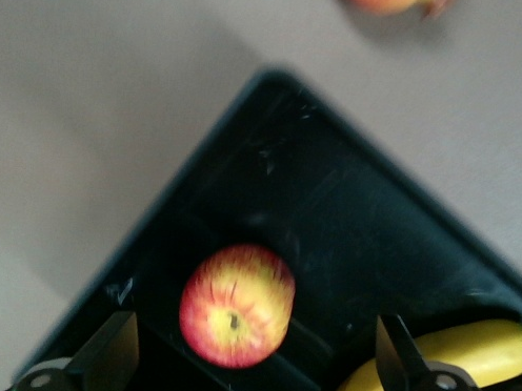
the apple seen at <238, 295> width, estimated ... 6.7 cm.
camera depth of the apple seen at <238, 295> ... 23.8 cm.
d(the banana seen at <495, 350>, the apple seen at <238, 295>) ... 17.4 cm.
